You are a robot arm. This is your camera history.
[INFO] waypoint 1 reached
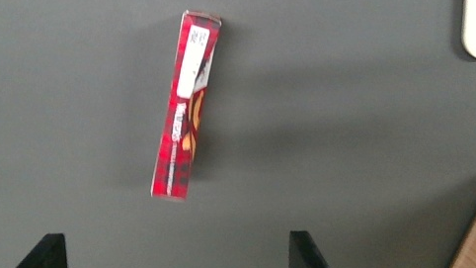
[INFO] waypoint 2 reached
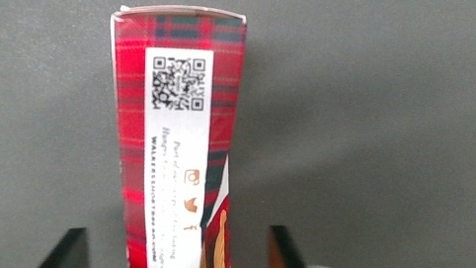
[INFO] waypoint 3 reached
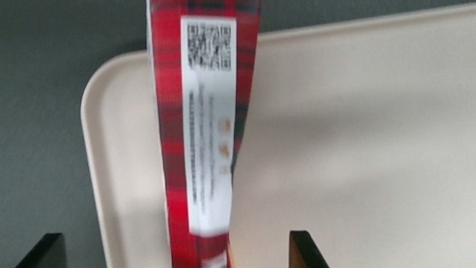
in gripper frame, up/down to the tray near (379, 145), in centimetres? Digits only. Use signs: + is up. +1.3
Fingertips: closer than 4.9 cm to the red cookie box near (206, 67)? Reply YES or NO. NO.
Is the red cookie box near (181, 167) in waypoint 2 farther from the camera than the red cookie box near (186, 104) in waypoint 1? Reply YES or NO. NO.
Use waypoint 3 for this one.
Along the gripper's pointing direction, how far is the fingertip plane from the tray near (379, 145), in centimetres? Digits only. 10.0
